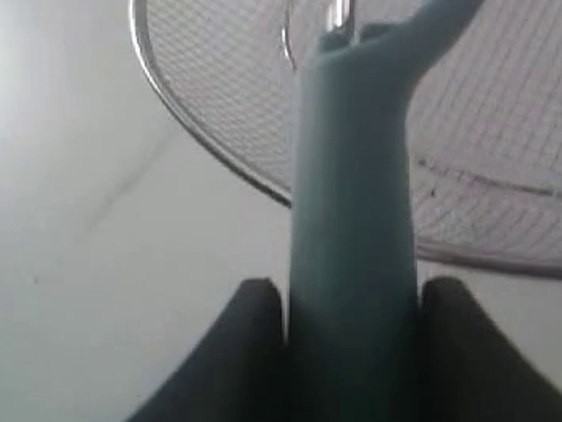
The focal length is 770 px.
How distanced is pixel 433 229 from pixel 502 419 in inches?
9.04

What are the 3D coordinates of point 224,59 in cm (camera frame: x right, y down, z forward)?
(-2.8, -7.5, 38.1)

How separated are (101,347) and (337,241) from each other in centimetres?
30.3

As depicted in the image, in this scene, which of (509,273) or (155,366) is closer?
(509,273)

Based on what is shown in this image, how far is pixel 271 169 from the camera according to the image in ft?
1.02

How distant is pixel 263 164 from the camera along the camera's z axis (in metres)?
0.31

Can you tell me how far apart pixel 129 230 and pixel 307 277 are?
30.9 centimetres

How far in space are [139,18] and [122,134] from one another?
0.290 ft

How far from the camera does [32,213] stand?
436 mm

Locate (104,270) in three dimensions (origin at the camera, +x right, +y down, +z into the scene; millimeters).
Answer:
(-88, 29, 402)

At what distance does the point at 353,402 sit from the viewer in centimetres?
9.3

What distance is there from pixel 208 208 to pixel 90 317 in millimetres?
78

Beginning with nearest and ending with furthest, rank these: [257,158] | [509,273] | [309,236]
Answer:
[309,236]
[509,273]
[257,158]

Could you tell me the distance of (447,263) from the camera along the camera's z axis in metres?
0.25

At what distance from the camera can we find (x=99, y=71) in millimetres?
450

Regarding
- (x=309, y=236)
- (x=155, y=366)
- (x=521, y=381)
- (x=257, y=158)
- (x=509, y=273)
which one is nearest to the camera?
(x=521, y=381)

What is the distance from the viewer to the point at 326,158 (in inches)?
4.28

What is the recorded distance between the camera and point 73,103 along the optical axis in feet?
1.48

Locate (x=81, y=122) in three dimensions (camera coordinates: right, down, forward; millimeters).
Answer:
(-112, -50, 443)

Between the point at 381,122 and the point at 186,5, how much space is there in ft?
0.95

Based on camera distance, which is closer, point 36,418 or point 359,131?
point 359,131

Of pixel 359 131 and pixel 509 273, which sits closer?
pixel 359 131

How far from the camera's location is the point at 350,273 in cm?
10.2
